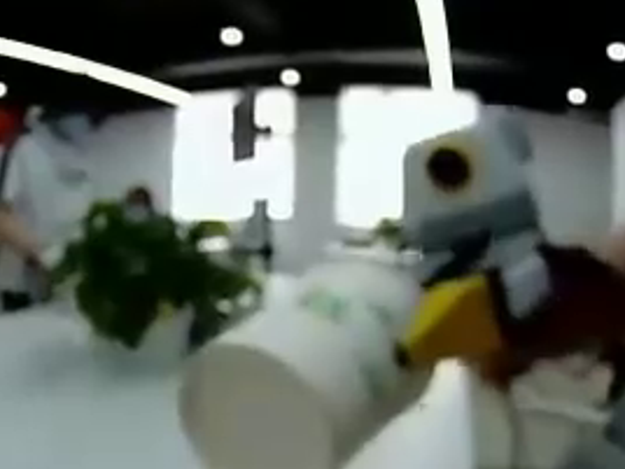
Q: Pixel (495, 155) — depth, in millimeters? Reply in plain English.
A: The z-distance from the camera to pixel (495, 155) is 253 millimeters.
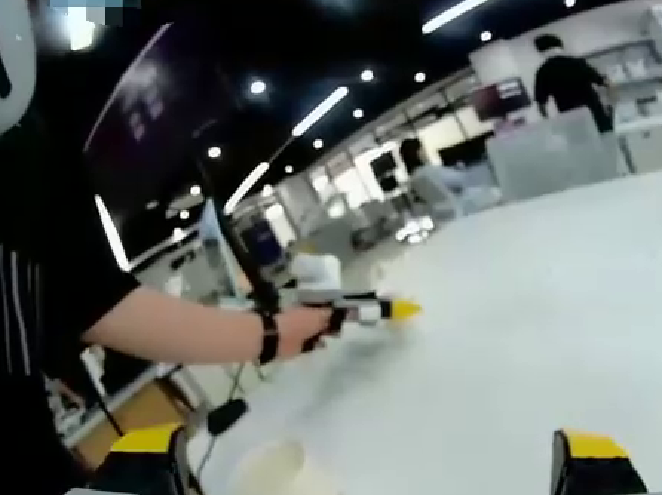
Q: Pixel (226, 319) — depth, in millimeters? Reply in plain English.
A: The z-distance from the camera to pixel (226, 319) is 395 millimeters.
